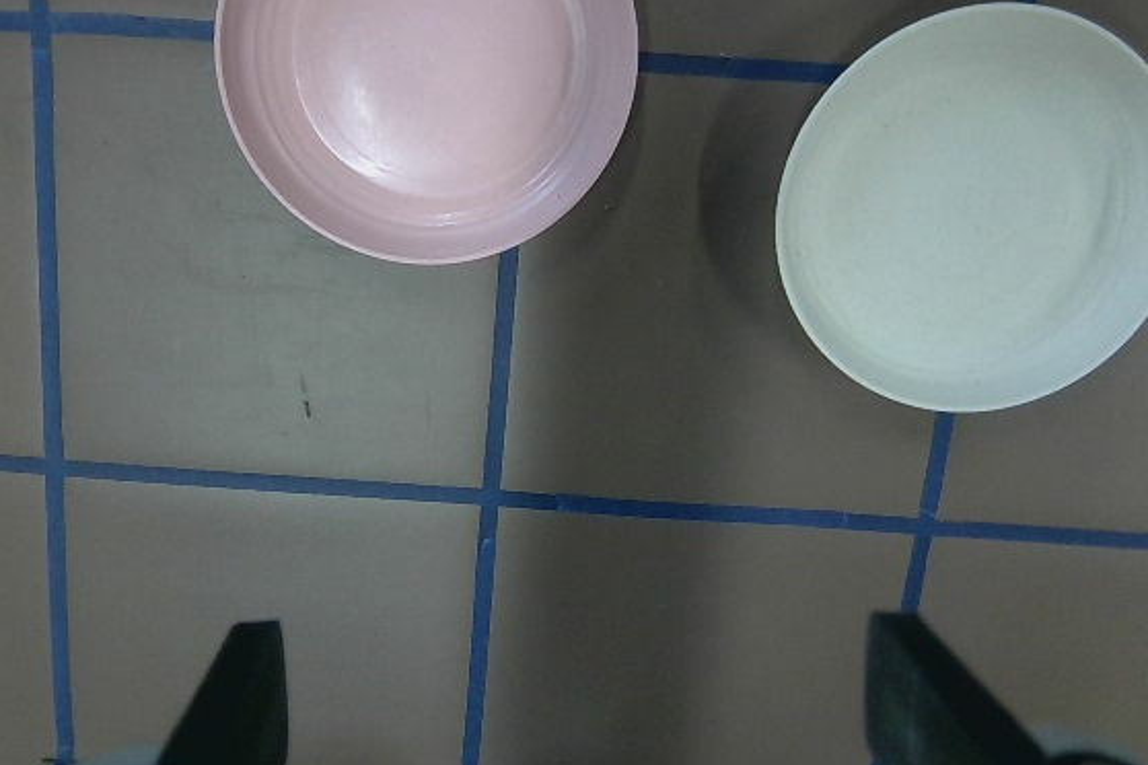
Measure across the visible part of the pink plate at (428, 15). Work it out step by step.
Actual size ≈ 19.8 cm
Opposite edges: (217, 46), (636, 46)
Size in the image = 636 - 217 = 419 px
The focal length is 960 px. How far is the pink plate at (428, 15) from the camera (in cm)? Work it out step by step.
Distance from the camera = focal length * actual size / size in the image = 960 * 19.8 / 419 = 45.4 cm
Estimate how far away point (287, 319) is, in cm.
50.3
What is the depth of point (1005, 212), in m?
0.479
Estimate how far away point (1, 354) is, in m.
0.510
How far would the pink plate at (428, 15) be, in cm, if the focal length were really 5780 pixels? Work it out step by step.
Distance from the camera = focal length * actual size / size in the image = 5780 * 19.8 / 419 = 273.1 cm
